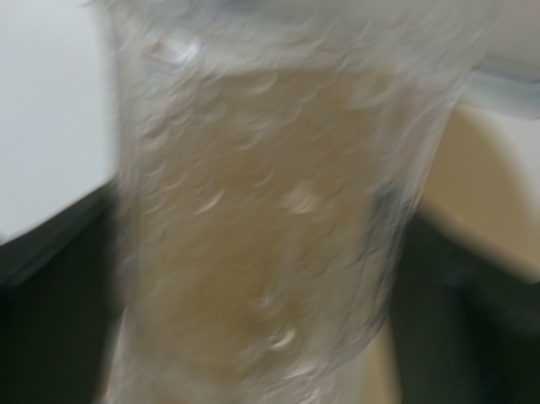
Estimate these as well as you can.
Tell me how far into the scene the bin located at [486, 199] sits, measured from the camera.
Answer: Roughly 33.7 centimetres from the viewpoint.
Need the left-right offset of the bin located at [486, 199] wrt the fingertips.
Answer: 12.2 centimetres to the right to line up with the bin located at [486, 199].
